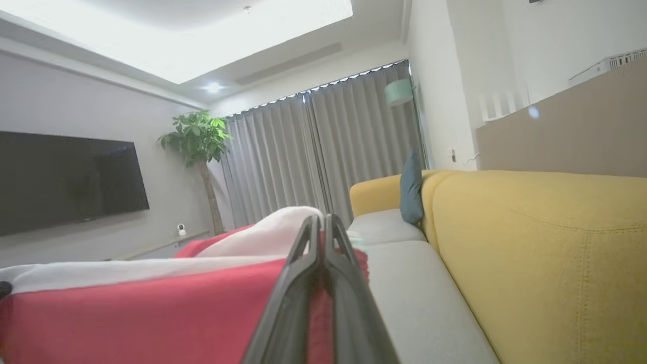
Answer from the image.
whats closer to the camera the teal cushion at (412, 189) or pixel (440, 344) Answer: pixel (440, 344)
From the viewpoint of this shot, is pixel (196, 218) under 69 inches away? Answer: nope
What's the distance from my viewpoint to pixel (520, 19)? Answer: approx. 133.2 centimeters
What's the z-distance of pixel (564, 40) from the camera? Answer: approx. 104.7 centimeters
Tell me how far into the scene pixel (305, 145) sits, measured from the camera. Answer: approx. 383.5 centimeters
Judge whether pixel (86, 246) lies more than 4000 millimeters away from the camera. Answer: nope
